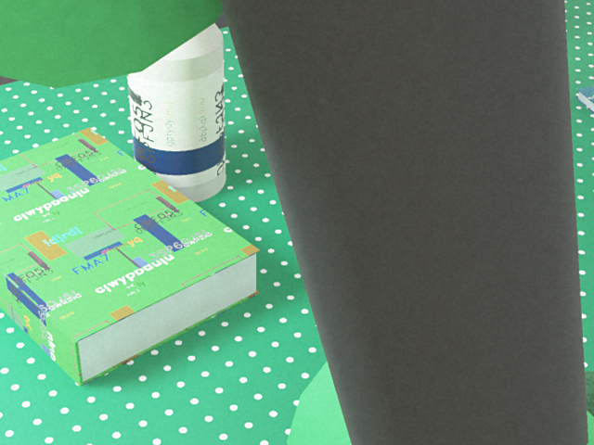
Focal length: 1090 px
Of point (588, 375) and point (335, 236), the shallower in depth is point (335, 236).
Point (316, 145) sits 259 mm from the camera.
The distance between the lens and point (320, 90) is 245 mm.
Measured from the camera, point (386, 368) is 309 mm away.
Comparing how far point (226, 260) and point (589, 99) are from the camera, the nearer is point (226, 260).
